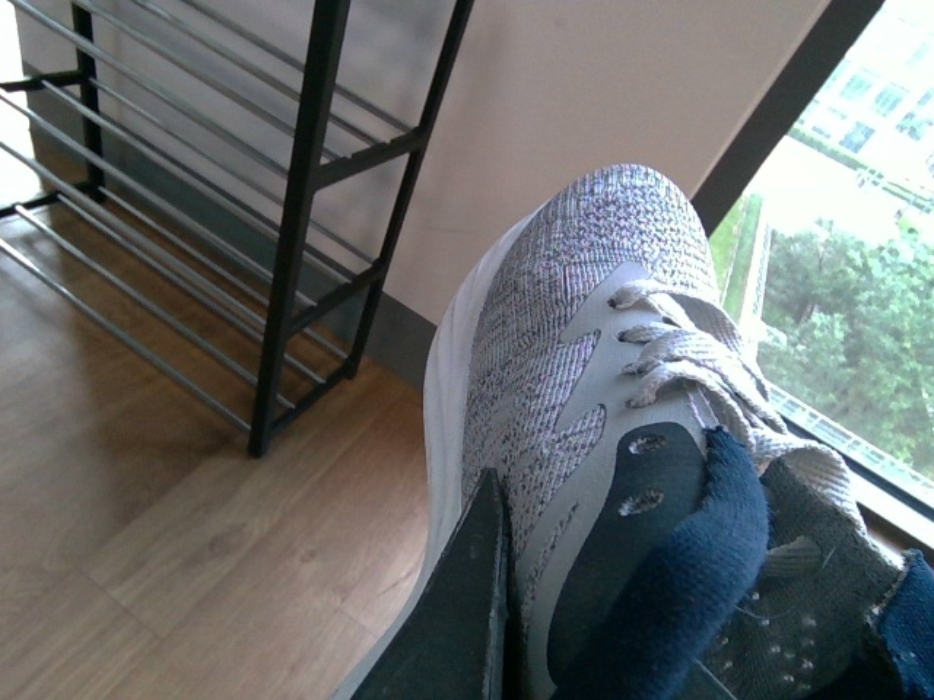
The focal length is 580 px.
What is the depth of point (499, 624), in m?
0.067
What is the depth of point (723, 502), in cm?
6.9
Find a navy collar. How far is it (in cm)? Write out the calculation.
Location: (686, 584)
Endpoints: (640, 564), (728, 618)
Span in the image = √((728 − 640)² + (618 − 564)²) = 103 px
Real span ≈ 1.0 cm
Distance from the camera = focal length × real span / span in the image = 580 × 1.0 / 103 = 5.6 cm
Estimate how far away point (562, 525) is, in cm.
7.8
